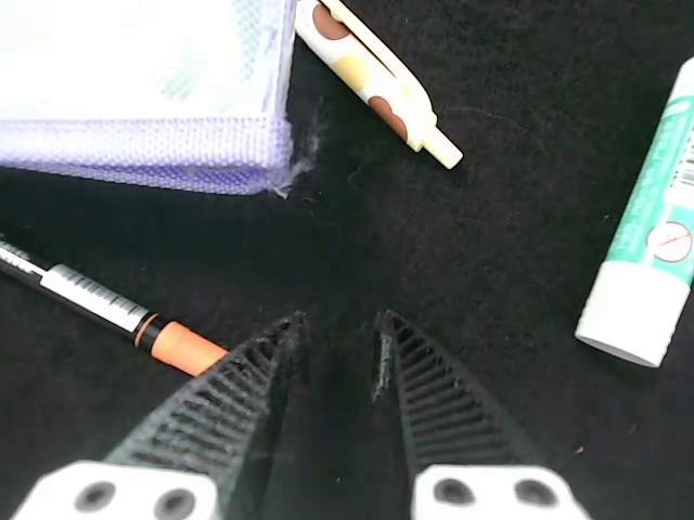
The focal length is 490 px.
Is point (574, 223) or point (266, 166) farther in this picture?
point (574, 223)

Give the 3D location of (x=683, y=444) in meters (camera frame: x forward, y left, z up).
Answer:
(0.137, -0.096, -0.053)

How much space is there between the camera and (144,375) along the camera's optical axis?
0.143m

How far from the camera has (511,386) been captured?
14.0 cm

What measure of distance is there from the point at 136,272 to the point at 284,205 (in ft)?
0.158

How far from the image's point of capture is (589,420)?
13.9cm

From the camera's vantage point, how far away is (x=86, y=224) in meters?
0.147

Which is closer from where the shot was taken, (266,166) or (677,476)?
(266,166)

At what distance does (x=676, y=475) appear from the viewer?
0.447 feet

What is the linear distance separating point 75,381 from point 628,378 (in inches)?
6.25

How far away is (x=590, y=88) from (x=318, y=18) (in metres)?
0.082

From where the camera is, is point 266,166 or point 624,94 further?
point 624,94

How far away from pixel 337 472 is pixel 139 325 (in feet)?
0.227

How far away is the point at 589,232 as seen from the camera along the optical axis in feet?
0.467

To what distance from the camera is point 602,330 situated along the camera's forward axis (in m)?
0.129

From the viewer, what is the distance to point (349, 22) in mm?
136

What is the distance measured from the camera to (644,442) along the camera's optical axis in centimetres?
13.7

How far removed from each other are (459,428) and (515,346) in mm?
59

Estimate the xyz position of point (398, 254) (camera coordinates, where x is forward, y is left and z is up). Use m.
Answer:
(0.144, -0.017, 0.000)

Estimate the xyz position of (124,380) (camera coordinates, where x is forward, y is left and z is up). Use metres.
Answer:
(0.143, 0.063, -0.037)

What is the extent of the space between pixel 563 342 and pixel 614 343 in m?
0.015
